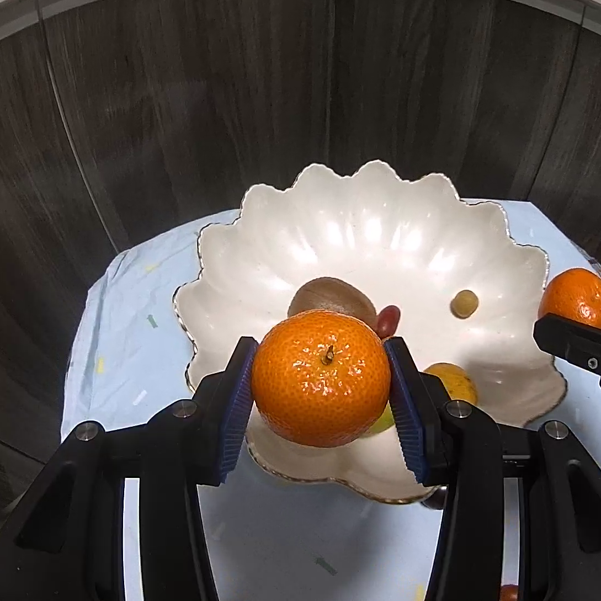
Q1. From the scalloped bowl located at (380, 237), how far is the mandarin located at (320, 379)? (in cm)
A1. 24.5 centimetres

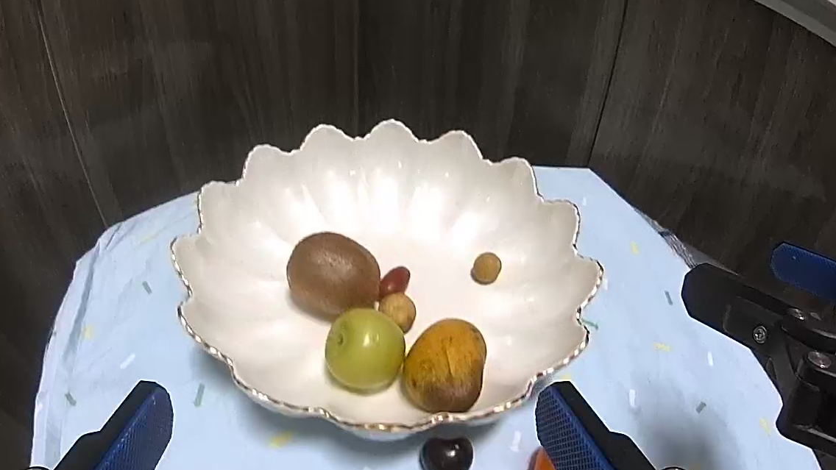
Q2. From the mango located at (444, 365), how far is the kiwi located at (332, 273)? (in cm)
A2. 9.5 centimetres

